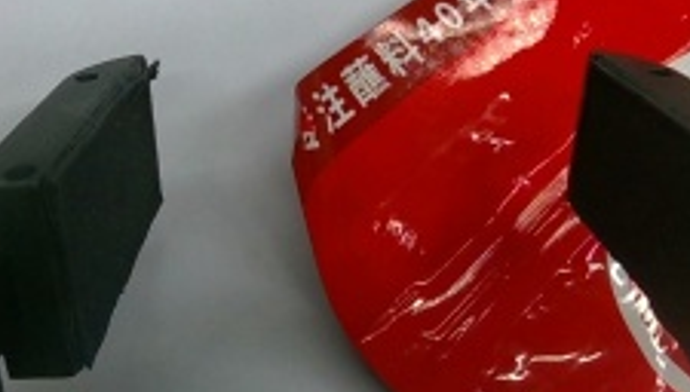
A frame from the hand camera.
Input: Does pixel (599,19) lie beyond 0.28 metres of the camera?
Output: no
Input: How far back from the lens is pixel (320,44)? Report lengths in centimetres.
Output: 12.3 centimetres
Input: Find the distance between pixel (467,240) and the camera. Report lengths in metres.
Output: 0.111 metres
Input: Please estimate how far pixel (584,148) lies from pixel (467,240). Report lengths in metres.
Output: 0.024 metres
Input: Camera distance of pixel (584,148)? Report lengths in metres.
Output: 0.098 metres
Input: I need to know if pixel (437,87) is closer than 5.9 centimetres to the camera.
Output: no
